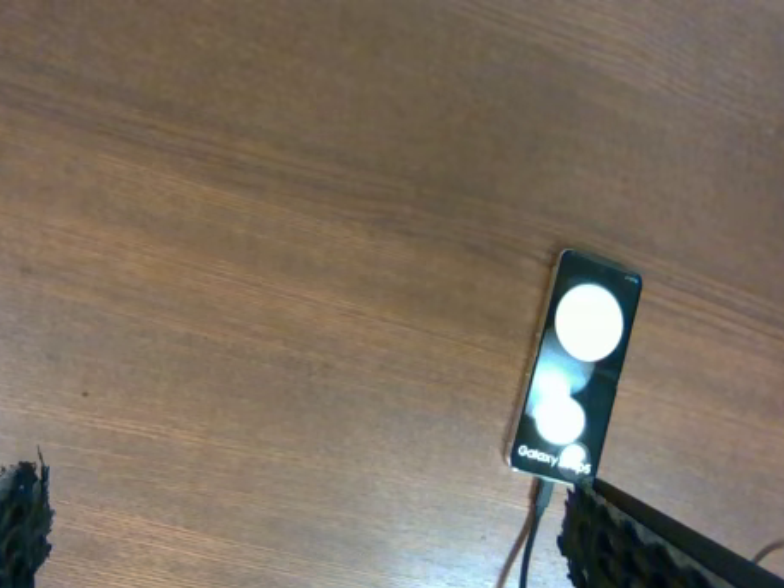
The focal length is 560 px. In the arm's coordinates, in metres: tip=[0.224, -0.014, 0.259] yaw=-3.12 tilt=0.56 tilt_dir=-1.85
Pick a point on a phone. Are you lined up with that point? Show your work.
Phone: at (558, 436)
Spot straight below the gripper: (237, 392)
Offset right in the picture ≈ 0.228 m
Offset up in the picture ≈ -0.031 m
Picture right, in the arm's axes = (cos(yaw), sin(yaw)) = (cos(-3.12), sin(-3.12)) = (-1.000, -0.022)
Picture up, in the arm's axes = (-sin(yaw), cos(yaw)) = (0.022, -1.000)
Move = offset right × picture right + offset up × picture up = 0.228 × (-1.000, -0.022) + (-0.031) × (0.022, -1.000) = (-0.229, 0.026) m
Goal = tip + move = (0.224, -0.014) + (-0.229, 0.026) = (-0.005, 0.012) m
Length of the move = √((-0.229)² + 0.026²) = 0.230 m
Lined up (within 0.02 m)? 0.230 ≥ 0.02, so no
